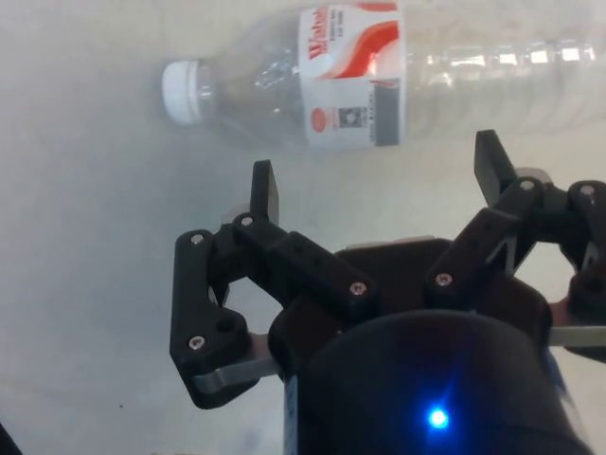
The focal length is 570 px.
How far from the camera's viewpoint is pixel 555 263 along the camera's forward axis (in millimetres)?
421

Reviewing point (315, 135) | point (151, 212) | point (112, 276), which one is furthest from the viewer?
point (112, 276)

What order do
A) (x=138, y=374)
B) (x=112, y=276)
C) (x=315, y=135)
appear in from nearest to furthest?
1. (x=315, y=135)
2. (x=112, y=276)
3. (x=138, y=374)

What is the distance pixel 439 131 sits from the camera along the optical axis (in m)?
0.282

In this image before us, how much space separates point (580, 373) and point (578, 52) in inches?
13.63

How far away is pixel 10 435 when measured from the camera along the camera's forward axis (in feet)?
1.853

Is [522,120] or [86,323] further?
[86,323]

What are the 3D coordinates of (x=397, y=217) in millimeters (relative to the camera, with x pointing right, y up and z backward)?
(63, 14, -391)

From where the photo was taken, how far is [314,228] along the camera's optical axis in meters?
0.396

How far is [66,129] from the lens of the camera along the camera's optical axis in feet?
1.123

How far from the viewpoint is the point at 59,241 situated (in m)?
0.400

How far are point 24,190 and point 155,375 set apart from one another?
0.207 metres

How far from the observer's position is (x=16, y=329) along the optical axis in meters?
0.460

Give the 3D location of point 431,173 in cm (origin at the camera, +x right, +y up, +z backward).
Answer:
(8.1, 4.1, -36.8)

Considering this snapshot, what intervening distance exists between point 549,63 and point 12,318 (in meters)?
0.411

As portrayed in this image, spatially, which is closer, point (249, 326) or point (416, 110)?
point (416, 110)

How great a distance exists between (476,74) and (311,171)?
130 mm

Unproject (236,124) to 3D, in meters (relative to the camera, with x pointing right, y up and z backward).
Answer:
(-0.036, 0.060, -0.303)

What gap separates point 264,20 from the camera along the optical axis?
0.989 feet

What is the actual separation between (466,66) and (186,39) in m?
0.146

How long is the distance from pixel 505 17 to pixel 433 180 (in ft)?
0.347

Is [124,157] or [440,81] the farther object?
[124,157]

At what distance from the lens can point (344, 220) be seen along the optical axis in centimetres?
39.1
